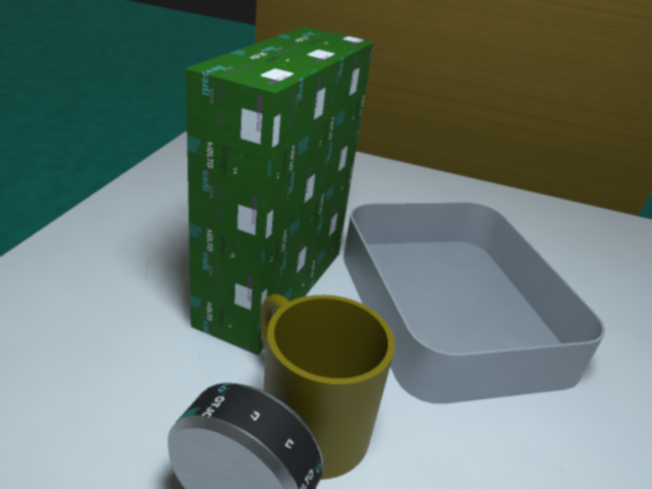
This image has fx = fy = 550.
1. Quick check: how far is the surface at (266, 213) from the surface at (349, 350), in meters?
0.11
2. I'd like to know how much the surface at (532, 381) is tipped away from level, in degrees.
90
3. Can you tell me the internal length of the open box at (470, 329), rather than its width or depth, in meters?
0.21
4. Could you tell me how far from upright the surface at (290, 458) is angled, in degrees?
45
